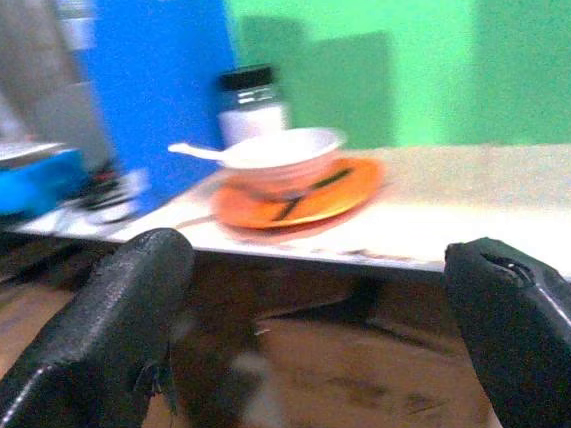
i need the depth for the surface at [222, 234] 47.6 centimeters
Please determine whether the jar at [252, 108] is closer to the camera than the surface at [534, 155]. No
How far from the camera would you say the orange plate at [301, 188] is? 49.6 centimeters
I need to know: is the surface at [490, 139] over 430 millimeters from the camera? Yes
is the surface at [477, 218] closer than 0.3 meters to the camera No
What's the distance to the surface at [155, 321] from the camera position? 7.6 centimeters
